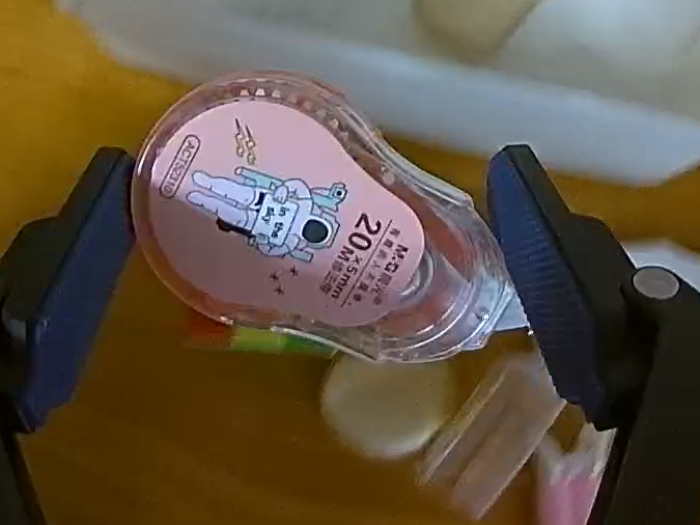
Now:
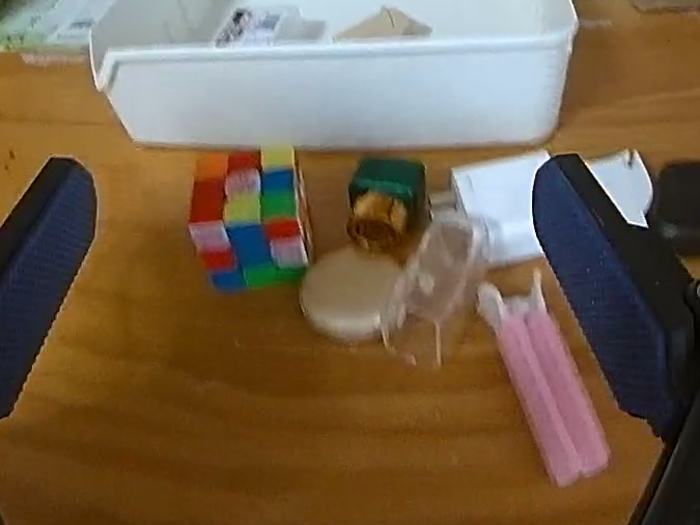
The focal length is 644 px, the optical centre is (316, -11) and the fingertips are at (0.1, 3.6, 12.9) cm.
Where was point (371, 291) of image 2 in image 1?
[413, 408]
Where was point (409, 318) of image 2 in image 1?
[454, 456]
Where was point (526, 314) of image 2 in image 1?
[577, 476]
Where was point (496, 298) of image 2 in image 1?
[553, 457]
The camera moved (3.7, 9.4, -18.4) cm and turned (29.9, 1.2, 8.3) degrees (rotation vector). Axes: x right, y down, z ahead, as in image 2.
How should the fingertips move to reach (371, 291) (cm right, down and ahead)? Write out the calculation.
In image 1: (413, 408)
Lens distortion: too large to triangulate
Depth: about 29.0 cm
Right of the camera: about 2.7 cm
Down from the camera: about 14.8 cm
Offset = (right, down, depth) - fingertips = (2.7, 14.8, 29.0) - (0.1, 3.6, 12.9) = (2.6, 11.2, 16.1) cm
Between the fingers? no
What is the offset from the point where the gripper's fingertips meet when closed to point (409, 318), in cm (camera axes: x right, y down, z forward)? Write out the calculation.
In image 1: (454, 456)
Lens distortion: too large to triangulate
Depth: about 25.8 cm
Right of the camera: about 4.1 cm
Down from the camera: about 14.6 cm
Offset = (right, down, depth) - fingertips = (4.1, 14.6, 25.8) - (0.1, 3.6, 12.9) = (4.0, 11.0, 12.9) cm
Between the fingers? no
